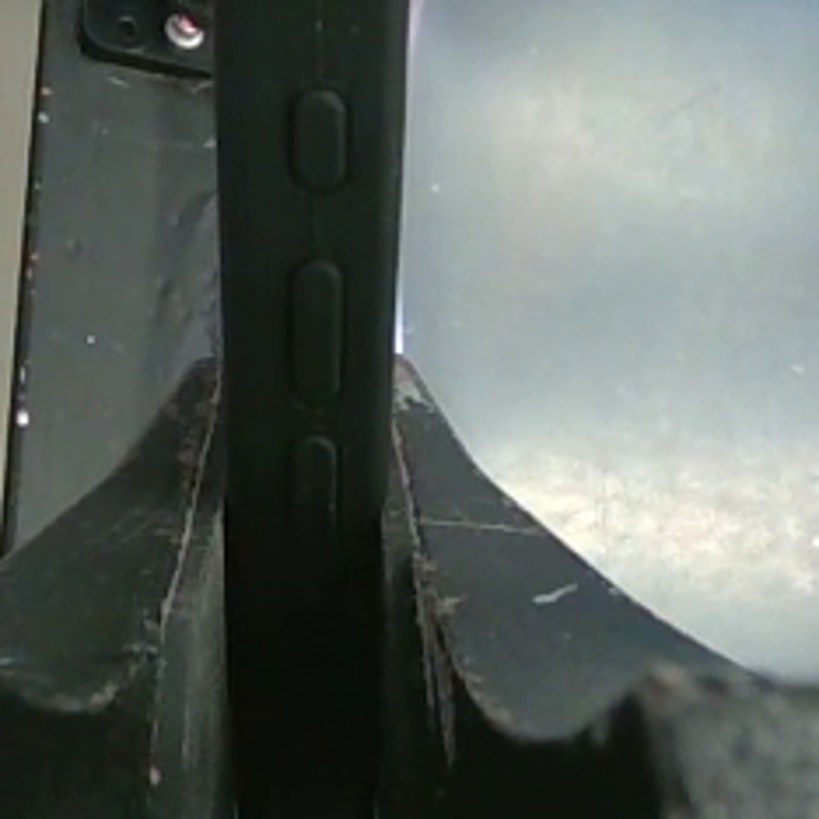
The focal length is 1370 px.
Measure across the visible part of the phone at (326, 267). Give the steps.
Real size ≈ 1.2 cm
Opposite edges: (222, 267), (397, 267)
Size in pixels = 397 - 222 = 175 px
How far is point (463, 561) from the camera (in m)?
0.090
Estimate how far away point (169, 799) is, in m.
0.066
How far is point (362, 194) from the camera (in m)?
0.090
